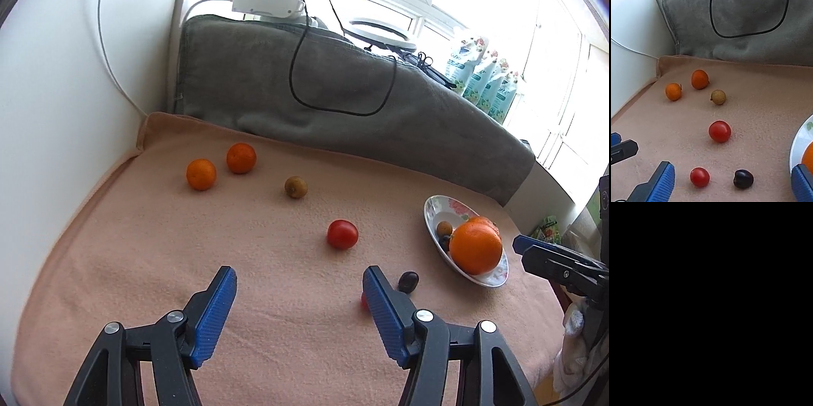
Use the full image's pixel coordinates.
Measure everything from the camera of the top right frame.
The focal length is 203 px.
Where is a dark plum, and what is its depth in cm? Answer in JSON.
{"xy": [743, 178], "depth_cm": 22.7}
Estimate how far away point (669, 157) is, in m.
0.302
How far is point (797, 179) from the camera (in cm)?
10.2
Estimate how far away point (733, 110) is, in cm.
34.6
